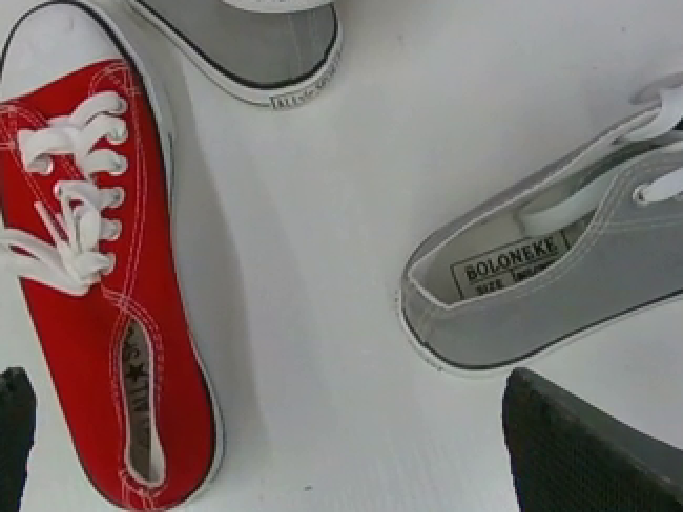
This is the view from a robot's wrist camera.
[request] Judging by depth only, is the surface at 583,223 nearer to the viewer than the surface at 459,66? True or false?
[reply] true
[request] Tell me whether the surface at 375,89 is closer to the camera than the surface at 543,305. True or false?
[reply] false
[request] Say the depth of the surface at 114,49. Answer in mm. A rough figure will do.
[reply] around 376 millimeters
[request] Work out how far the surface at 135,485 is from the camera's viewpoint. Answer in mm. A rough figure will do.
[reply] around 293 millimeters
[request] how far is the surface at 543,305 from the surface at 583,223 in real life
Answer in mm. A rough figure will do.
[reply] around 35 millimeters
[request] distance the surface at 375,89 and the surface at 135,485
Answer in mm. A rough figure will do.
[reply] around 218 millimeters
